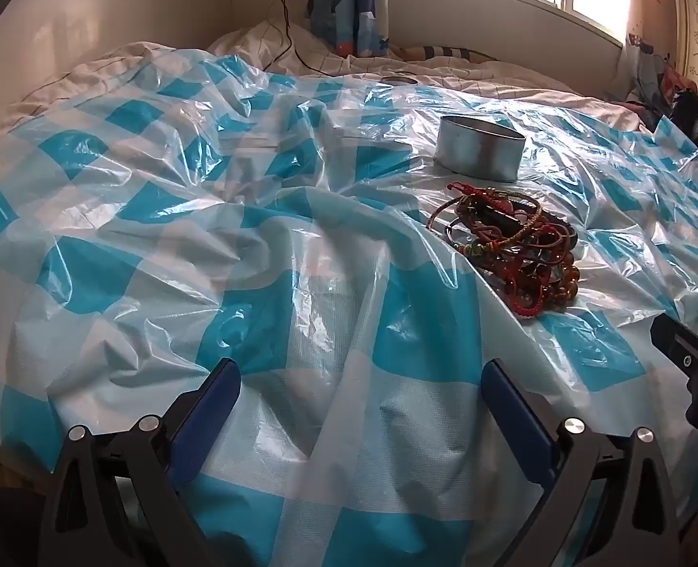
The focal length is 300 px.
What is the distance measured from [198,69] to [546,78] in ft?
3.861

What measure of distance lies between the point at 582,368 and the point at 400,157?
25.0 centimetres

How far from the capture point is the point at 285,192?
237 millimetres

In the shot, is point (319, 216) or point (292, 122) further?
point (292, 122)

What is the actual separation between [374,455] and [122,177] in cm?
27.0

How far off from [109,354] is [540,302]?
0.220 meters

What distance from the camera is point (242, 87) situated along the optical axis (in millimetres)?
436

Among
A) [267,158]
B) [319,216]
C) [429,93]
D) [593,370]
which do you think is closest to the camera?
[593,370]

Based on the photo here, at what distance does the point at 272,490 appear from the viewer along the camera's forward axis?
8.0cm

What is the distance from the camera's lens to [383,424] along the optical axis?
3.79 inches

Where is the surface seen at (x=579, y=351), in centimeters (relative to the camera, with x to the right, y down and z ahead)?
(11.2, 3.4, 11.1)

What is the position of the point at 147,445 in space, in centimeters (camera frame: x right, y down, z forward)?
(-5.2, 4.2, 5.5)

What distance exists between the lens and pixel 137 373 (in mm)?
103

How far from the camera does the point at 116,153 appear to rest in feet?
0.614

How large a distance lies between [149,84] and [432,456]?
47.6 centimetres

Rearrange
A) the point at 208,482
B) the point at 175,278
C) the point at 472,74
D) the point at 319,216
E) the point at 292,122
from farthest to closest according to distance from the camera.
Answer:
the point at 472,74 > the point at 292,122 > the point at 319,216 > the point at 175,278 > the point at 208,482

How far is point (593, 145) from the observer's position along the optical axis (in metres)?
0.425

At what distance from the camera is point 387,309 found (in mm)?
126

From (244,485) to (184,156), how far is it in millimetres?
299

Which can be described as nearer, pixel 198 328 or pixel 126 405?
pixel 126 405

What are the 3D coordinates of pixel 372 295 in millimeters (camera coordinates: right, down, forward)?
(10, 5, 129)

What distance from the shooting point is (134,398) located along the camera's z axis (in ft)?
0.315

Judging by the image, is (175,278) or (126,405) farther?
(175,278)
